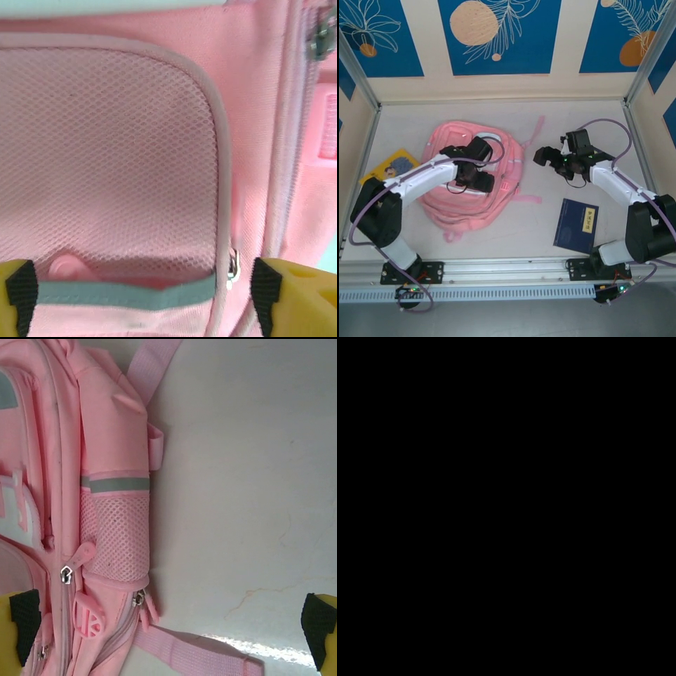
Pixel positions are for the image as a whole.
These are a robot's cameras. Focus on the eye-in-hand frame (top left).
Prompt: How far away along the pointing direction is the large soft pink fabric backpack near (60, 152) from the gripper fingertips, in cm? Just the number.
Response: 2.8

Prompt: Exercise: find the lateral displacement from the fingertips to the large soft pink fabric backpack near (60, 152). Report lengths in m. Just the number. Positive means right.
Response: -0.029

